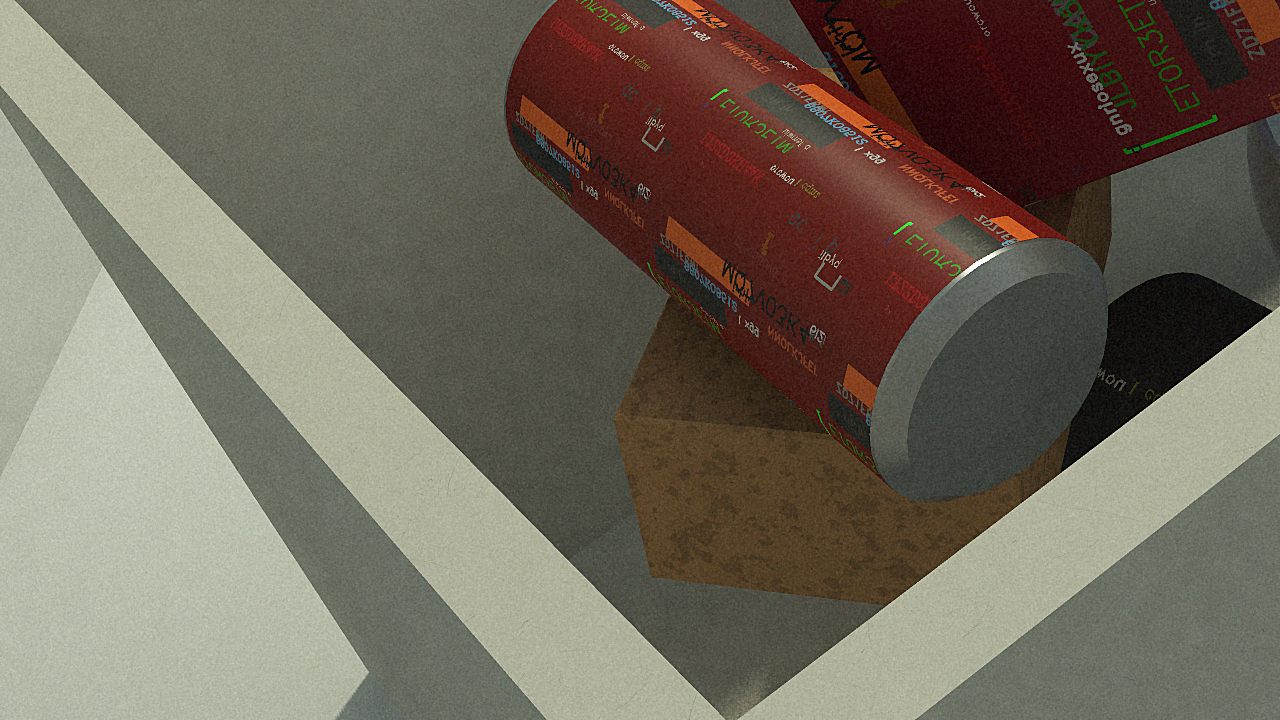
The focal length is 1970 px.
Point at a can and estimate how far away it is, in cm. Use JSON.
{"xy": [814, 238], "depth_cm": 34.2}
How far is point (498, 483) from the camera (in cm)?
52.4
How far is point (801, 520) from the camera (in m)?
0.393
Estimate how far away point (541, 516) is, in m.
0.537
